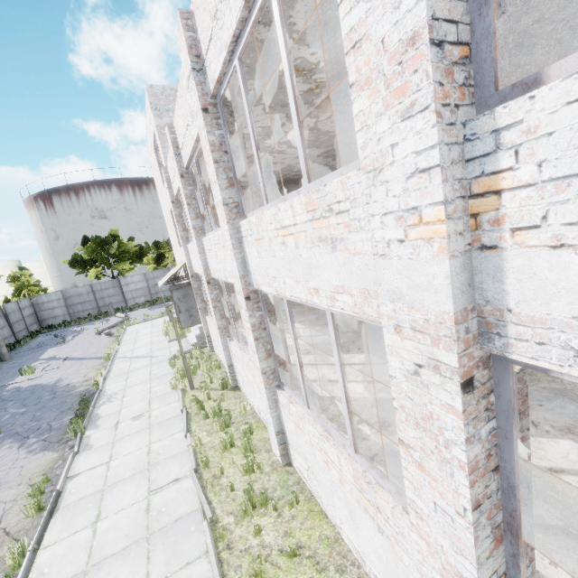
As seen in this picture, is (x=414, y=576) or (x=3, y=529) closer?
(x=414, y=576)

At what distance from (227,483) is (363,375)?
3970 mm

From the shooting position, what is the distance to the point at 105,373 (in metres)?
14.1

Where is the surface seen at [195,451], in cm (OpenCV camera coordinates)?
(-244, 424, 755)

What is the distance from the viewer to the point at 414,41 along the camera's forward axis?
1451 millimetres

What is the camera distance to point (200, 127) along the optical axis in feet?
17.9

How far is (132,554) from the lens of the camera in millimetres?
5191

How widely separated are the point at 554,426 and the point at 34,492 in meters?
10.9

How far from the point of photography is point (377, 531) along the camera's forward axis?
11.8 ft

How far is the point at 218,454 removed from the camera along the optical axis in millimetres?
7258

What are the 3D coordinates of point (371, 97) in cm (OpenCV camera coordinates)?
(51, -117, 177)

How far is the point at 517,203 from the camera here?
1.40 m

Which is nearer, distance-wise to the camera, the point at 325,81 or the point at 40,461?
the point at 325,81

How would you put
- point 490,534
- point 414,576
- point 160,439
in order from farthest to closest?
point 160,439 → point 414,576 → point 490,534

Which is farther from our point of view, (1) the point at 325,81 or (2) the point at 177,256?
(2) the point at 177,256

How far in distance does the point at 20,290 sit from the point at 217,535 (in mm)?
39095

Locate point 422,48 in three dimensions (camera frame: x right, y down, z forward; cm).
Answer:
(66, -118, 142)

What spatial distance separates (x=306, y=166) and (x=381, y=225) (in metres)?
1.60

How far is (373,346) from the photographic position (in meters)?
8.83

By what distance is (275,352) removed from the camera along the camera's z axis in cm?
606

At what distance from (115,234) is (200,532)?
1581 inches

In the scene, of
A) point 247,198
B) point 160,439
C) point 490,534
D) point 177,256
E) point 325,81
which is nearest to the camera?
point 490,534

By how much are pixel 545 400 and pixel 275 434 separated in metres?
5.23
